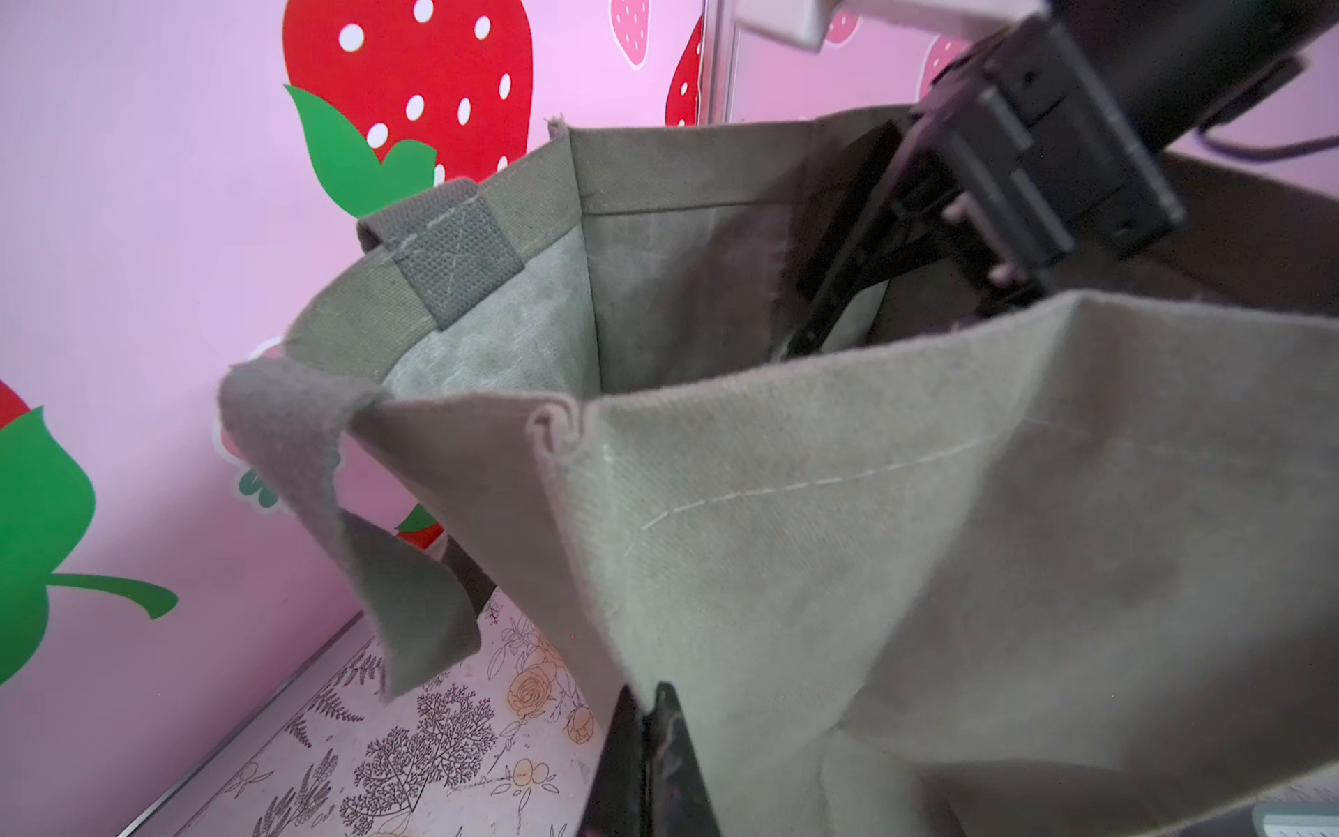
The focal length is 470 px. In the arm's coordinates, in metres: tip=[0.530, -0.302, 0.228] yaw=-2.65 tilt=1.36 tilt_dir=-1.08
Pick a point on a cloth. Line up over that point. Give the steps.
Cloth: pixel (869, 543)
Where the gripper would land: (655, 697)
Gap right in the image ≈ 0.048 m
Gap up in the image ≈ 0.024 m
Image right, in the arm's axes = (cos(yaw), sin(yaw)) = (cos(-2.65), sin(-2.65)) = (-0.882, -0.472)
Image up, in the arm's axes = (-sin(yaw), cos(yaw)) = (0.472, -0.882)
Move = gap right × image right + gap up × image up = 0.048 × (-0.882, -0.472) + 0.024 × (0.472, -0.882) = (-0.031, -0.044) m
Target = tip + move = (0.530, -0.302) + (-0.031, -0.044) = (0.499, -0.346) m
Length of the move = √((-0.031)² + (-0.044)²) = 0.054 m
Lined up before moving (within 0.02 m)? 0.054 ≥ 0.02, so no
